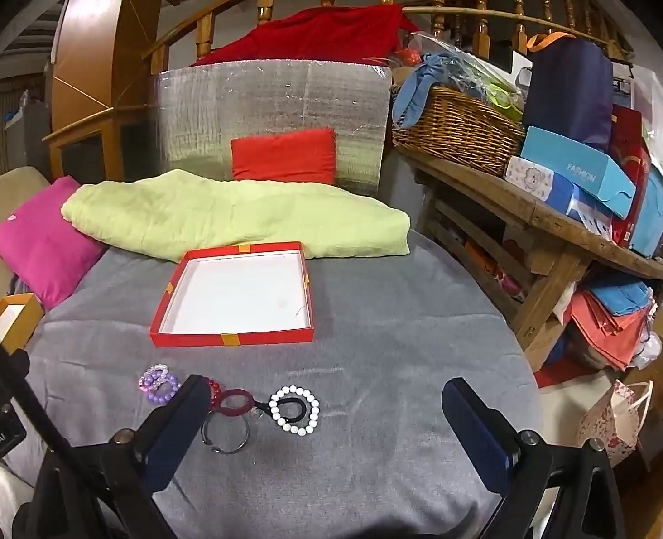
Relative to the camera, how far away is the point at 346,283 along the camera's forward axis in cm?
56.1

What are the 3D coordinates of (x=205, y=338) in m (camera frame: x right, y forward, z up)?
(-0.188, 0.376, -0.100)

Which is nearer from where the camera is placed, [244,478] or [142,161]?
[244,478]

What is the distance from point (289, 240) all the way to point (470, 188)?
18.19 inches

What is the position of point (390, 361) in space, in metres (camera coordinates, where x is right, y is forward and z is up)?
(0.089, 0.395, -0.136)

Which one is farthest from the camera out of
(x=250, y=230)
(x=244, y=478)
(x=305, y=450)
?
(x=250, y=230)

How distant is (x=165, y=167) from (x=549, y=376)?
6.769 ft

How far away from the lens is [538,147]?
548mm

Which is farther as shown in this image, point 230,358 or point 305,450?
point 230,358

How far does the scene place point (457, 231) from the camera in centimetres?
109.6

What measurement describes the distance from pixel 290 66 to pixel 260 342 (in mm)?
1026

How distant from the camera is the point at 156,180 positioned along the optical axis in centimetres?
75.0

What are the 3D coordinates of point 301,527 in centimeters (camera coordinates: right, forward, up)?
(-3.0, 19.3, -26.4)

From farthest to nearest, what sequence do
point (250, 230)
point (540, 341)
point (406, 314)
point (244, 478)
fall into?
point (540, 341) → point (250, 230) → point (406, 314) → point (244, 478)

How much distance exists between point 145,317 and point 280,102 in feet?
3.053

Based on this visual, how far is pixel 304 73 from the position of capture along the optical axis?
0.894 metres

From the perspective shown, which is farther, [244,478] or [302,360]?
[302,360]

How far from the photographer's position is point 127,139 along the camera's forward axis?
0.813m

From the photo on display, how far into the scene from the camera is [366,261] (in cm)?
64.8

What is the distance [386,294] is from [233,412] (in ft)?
1.187

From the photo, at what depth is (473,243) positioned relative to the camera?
1.009m

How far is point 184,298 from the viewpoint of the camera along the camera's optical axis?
0.472 metres

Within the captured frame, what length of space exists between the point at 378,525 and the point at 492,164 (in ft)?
2.843
